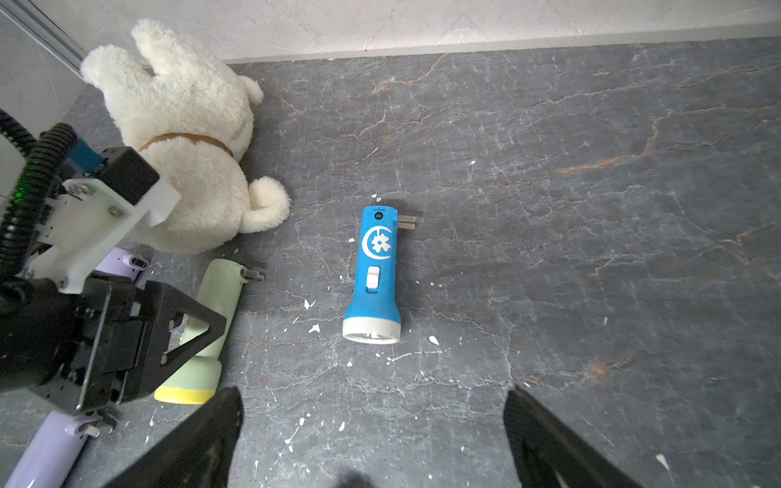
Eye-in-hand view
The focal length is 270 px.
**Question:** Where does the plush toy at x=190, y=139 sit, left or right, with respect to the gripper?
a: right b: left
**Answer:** b

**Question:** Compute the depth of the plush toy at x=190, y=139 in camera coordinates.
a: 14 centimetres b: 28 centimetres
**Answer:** b

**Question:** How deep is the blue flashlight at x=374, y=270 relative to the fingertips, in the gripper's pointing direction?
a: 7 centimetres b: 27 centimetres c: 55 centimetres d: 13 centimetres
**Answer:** d

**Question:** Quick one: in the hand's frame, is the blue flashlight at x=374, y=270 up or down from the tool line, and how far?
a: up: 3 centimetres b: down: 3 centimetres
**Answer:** b

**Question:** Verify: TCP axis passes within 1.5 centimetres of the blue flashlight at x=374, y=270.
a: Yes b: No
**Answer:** b

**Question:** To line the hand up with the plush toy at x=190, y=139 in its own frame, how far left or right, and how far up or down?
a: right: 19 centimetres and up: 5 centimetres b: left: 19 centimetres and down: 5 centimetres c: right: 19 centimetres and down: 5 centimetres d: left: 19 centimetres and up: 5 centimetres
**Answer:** d

